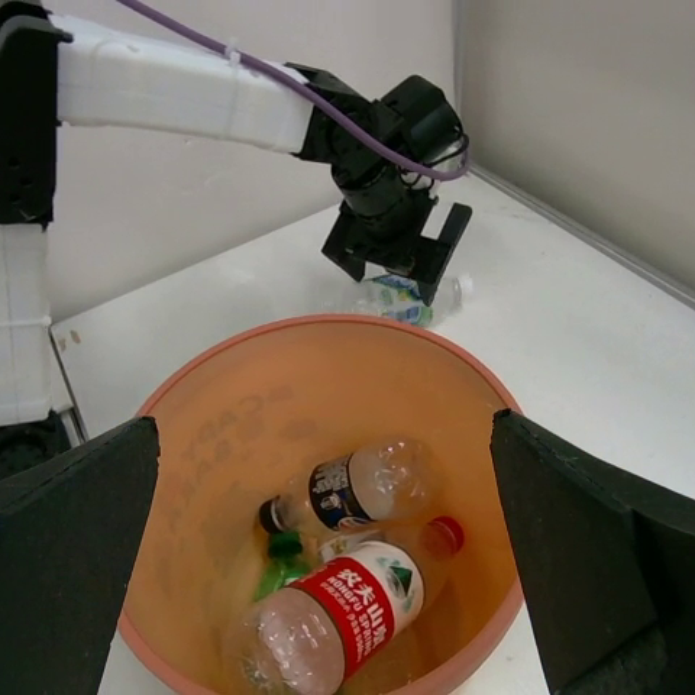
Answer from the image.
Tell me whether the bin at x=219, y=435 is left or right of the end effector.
Left, I think.
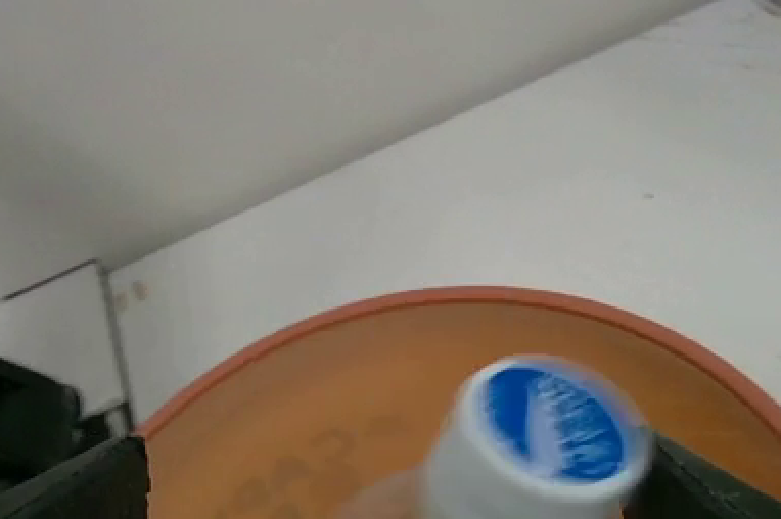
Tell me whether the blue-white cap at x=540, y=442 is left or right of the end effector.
Right, I think.
